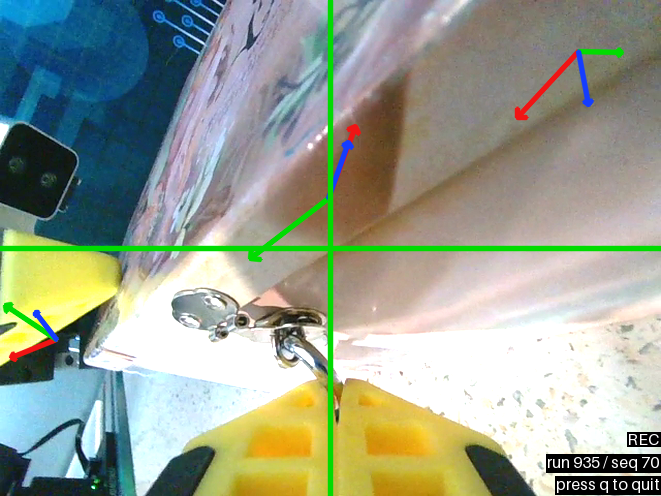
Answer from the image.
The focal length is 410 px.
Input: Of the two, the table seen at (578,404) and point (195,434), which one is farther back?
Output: point (195,434)
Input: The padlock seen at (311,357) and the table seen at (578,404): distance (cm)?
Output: 6.2
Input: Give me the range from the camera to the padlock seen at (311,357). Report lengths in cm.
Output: 9.3
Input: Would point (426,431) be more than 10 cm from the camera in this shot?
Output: No
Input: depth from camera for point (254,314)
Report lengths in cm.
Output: 9.6
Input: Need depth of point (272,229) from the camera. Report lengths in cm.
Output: 6.1
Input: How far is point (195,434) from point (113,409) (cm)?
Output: 33.1
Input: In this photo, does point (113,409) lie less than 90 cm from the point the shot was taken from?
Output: Yes
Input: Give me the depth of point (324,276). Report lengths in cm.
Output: 7.7
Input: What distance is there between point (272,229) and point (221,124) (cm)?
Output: 4.6
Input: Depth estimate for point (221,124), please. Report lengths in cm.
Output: 9.5
